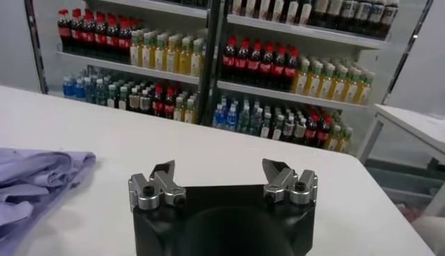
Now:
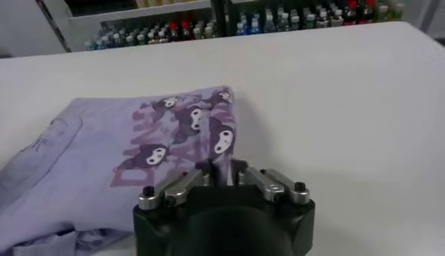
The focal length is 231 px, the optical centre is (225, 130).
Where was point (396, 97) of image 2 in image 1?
[351, 234]
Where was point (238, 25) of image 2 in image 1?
[218, 106]
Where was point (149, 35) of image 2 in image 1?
[132, 89]
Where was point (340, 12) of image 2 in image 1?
[304, 120]
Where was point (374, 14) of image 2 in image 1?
[330, 130]
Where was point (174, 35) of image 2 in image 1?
[156, 97]
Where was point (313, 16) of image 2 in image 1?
[283, 117]
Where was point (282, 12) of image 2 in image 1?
[258, 107]
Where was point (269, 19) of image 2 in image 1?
[246, 108]
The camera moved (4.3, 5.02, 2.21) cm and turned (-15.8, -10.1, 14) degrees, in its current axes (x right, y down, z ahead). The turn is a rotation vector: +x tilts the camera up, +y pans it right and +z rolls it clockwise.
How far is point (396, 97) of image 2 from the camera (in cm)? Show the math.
Match in image 1: (351, 234)
Lens distortion: small
With the camera's turn undone = (351, 234) rotated by (15.8, 10.1, -14) degrees = (415, 133)
Parallax in y = 133 - 97 = 36 px
Pixels from centre = 133 - 130 = 3 px
Depth = (focal length * move down - pixels from centre * move ahead) / parallax = (231 * 5.02 - 3 * 2.21) / 36 = (1159.62 - 6.63) / 36 = 1152.99 / 36 = 32.0 cm
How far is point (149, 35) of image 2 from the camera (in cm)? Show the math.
Match in image 1: (132, 89)
Lens distortion: small
With the camera's turn undone = (132, 89) rotated by (15.8, 10.1, -14) degrees = (156, 44)
Parallax in y = 44 - 35 = 9 px, too small to triangulate
Depth by eye ~ 140.3 cm
